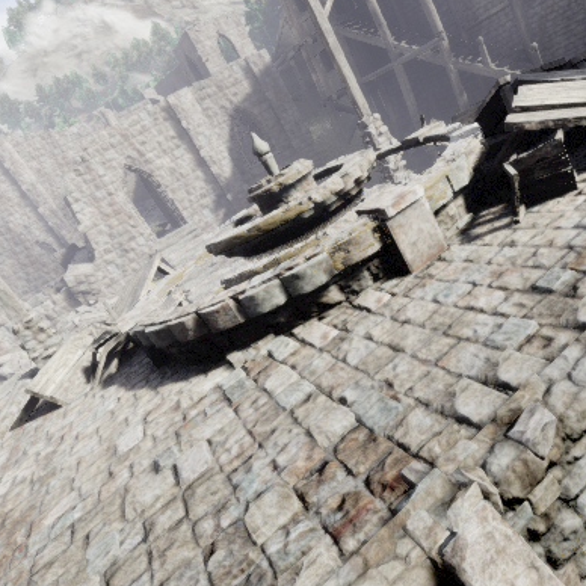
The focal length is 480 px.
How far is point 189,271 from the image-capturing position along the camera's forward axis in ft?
31.4

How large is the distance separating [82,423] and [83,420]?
88 millimetres

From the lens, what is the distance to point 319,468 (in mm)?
3189

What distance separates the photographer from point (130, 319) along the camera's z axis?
23.2 feet

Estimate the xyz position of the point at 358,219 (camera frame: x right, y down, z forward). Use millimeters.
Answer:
(772, -833, 5476)

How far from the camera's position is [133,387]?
7.06 metres

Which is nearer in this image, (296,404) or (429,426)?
(429,426)

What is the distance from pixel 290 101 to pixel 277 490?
1103 inches

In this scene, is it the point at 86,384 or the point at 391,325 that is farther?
the point at 86,384

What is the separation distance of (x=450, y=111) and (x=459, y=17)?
4.08 m

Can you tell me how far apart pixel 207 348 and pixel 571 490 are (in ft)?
14.6

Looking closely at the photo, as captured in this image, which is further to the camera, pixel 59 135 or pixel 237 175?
pixel 59 135

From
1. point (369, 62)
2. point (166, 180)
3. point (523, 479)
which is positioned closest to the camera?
point (523, 479)

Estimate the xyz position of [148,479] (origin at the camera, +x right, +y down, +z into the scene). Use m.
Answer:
(-1.23, 1.63, 4.39)

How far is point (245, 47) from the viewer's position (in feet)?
170

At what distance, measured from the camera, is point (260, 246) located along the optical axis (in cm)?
698

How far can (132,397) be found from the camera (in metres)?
6.68

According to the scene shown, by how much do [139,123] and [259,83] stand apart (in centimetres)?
685

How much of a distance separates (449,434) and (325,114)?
41344 millimetres

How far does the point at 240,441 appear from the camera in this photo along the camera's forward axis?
4.08 m

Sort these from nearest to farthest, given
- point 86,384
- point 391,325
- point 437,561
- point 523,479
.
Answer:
point 437,561 → point 523,479 → point 391,325 → point 86,384

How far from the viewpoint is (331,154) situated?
31.9 meters

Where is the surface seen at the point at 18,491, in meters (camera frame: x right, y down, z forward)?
(-3.04, 2.25, 5.86)
